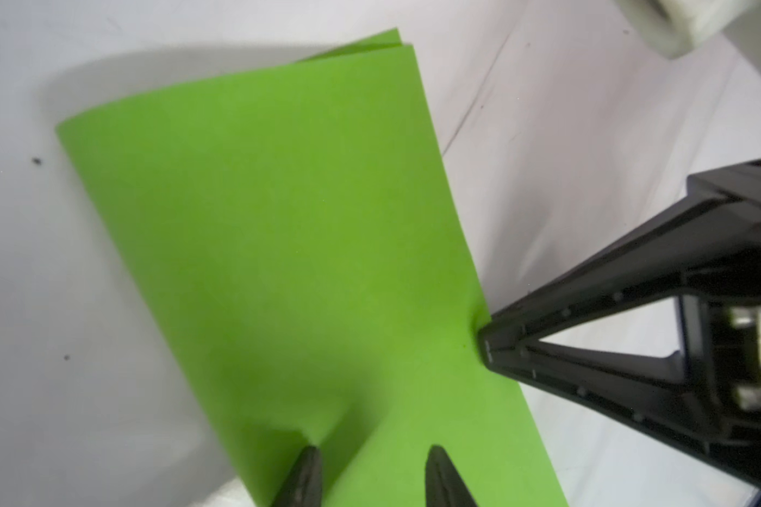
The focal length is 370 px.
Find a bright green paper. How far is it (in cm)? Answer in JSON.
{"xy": [268, 185], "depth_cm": 9.5}
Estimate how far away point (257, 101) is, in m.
0.092
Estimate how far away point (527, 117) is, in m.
0.134
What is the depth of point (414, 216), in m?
0.117
